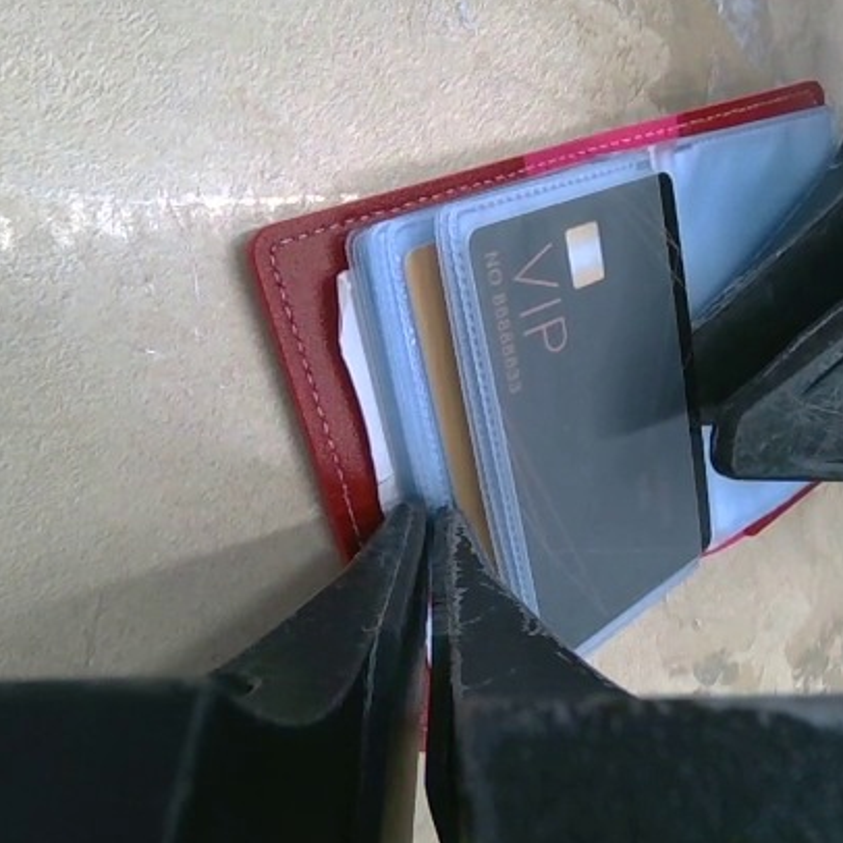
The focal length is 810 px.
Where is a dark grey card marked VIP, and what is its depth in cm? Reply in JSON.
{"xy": [578, 281], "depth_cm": 15.2}
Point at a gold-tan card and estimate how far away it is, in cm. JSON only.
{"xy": [422, 262], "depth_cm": 13.6}
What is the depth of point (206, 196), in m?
0.128
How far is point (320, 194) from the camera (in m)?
0.139
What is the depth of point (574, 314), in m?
0.153
